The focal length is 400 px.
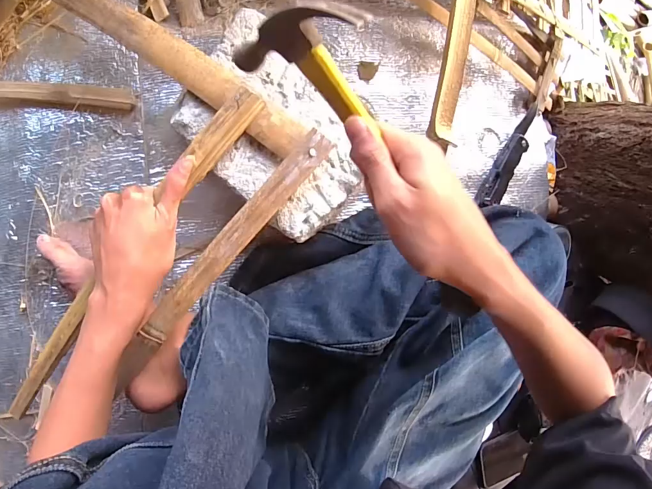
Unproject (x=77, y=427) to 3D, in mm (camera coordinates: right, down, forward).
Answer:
(-211, 163, 267)

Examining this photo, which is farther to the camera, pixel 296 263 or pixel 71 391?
pixel 296 263

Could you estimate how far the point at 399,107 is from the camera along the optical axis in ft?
1.543

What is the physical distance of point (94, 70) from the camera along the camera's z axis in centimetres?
37.9

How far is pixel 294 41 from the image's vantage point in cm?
22.4

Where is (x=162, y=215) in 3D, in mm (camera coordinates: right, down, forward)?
(-140, -26, 319)

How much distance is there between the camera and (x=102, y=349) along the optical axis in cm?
27.7

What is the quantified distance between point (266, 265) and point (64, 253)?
226 mm

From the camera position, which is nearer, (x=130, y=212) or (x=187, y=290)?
(x=130, y=212)

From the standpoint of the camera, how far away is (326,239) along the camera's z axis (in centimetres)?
41.9

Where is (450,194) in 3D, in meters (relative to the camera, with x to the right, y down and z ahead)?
(0.078, -0.031, 0.234)

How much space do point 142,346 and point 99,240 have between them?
0.117 m

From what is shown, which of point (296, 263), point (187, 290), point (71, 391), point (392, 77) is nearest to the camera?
point (71, 391)

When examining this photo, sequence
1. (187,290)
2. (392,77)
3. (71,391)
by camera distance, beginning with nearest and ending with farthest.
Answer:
1. (71,391)
2. (187,290)
3. (392,77)

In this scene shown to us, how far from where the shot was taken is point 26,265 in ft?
1.240

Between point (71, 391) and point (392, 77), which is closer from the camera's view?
point (71, 391)

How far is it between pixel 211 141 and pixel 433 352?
0.306 metres

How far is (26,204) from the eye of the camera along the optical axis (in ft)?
1.200

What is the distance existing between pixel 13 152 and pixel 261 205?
32.5 cm

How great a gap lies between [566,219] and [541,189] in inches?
2.71

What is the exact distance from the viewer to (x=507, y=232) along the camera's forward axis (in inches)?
14.93

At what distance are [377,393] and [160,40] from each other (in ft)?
1.341

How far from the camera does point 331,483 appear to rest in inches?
12.82
